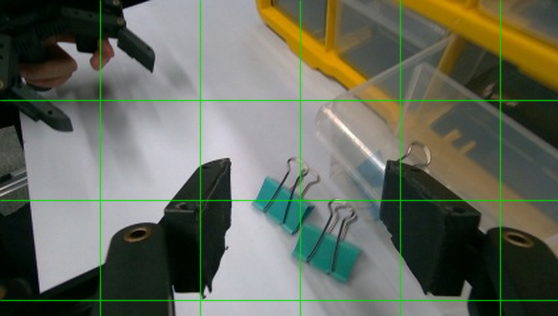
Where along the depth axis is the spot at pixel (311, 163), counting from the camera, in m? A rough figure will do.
Roughly 0.26 metres.

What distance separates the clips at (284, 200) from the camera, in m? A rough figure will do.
About 0.22 metres.

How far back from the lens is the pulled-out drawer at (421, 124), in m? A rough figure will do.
Roughly 0.20 metres.

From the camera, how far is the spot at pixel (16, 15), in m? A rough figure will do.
It's roughly 0.22 metres from the lens.

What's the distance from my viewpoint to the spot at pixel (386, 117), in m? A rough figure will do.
I'd estimate 0.20 metres.

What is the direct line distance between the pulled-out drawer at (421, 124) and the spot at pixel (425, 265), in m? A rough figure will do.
Best guess: 0.15 metres.

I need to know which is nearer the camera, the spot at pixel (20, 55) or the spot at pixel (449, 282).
The nearer one is the spot at pixel (449, 282).

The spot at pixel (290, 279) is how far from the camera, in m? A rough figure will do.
About 0.20 metres.

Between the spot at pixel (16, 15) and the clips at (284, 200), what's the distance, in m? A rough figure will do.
My estimate is 0.25 metres.

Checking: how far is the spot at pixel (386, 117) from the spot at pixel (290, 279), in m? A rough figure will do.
That's roughly 0.13 metres.

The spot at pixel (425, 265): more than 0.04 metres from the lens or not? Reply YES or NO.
YES

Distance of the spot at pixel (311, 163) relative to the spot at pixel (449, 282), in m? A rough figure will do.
approx 0.19 metres

